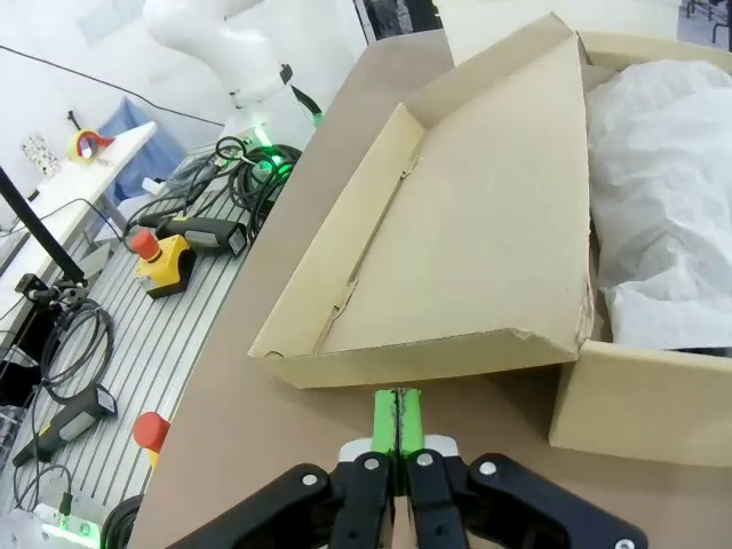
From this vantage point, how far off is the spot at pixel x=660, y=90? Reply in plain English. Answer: Estimated at 24.5 centimeters.
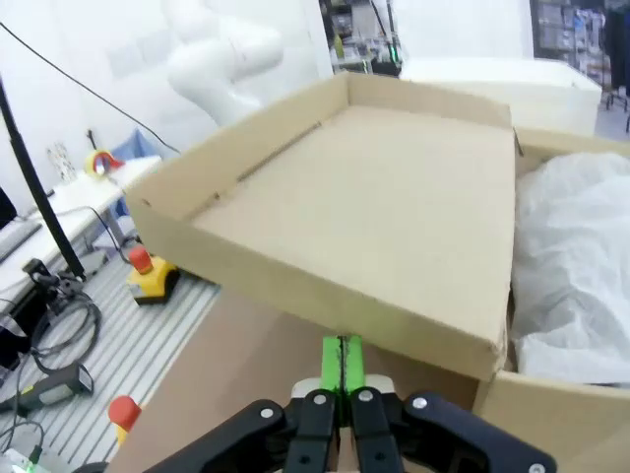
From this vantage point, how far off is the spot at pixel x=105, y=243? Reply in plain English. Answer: Estimated at 133.8 centimeters.
